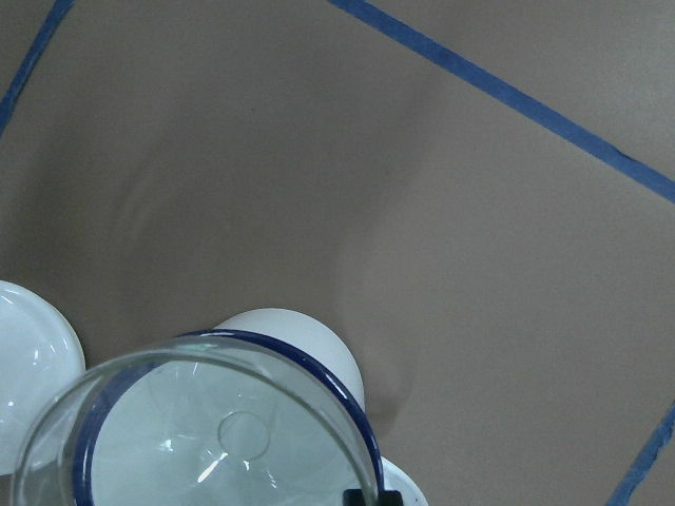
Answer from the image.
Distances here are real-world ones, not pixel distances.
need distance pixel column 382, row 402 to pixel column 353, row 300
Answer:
5.7 cm
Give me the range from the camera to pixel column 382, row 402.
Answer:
26.4 cm
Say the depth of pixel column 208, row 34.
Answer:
26.0 cm
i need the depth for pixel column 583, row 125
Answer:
25.2 cm
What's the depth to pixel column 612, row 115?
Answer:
25.2 cm
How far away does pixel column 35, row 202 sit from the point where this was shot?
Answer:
26.8 cm
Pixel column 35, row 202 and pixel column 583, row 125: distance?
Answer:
29.5 cm
